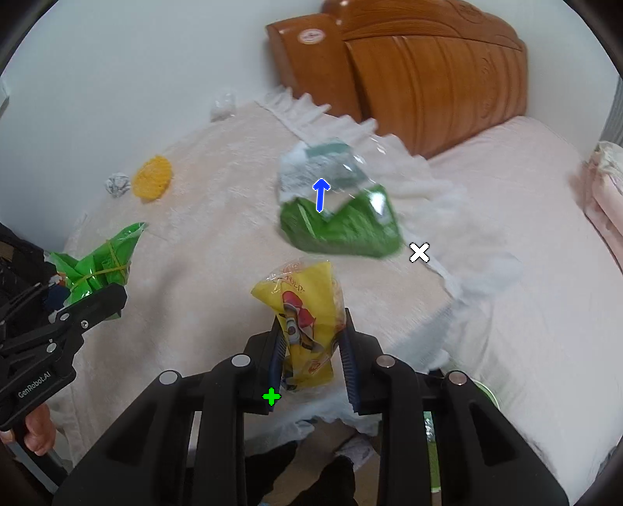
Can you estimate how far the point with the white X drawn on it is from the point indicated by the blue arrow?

Taking depth into account, the point indicated by the blue arrow and the point with the white X drawn on it are 5.2 inches apart.

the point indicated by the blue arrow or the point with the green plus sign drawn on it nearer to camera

Of the two, the point indicated by the blue arrow and the point with the green plus sign drawn on it, the one nearest the camera is the point with the green plus sign drawn on it.

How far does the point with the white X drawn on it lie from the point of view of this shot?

Relative to the camera, the point with the white X drawn on it sits at a depth of 8.3 inches.

